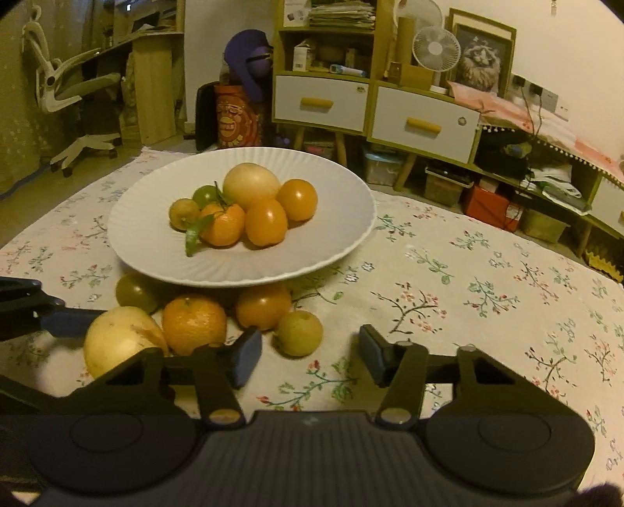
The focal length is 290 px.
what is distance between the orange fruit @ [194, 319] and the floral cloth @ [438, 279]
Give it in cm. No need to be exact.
~18 cm
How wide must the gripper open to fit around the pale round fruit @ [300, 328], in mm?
Just about 25 mm.
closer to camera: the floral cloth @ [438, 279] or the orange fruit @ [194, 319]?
The orange fruit is closer to the camera.
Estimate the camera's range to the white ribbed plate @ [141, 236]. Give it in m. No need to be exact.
Somewhere near 0.19 m.
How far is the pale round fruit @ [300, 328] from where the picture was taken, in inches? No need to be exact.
That's 6 in.
